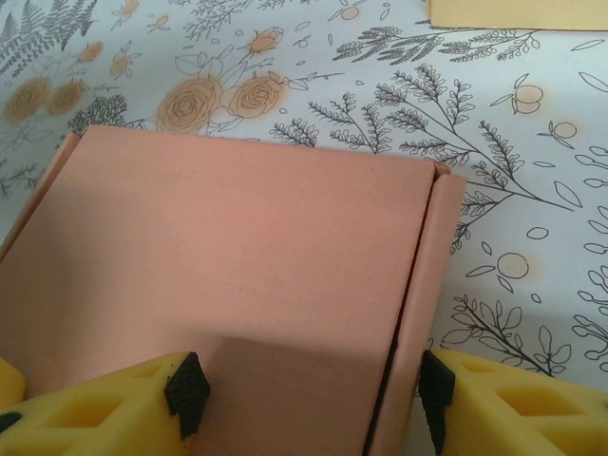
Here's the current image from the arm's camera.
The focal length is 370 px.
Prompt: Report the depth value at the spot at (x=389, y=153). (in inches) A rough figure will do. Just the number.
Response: 6

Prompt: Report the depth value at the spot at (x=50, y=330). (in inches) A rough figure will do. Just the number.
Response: 4

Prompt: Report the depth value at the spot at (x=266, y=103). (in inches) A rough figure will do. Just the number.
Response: 7

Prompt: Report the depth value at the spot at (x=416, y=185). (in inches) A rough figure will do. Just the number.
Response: 4

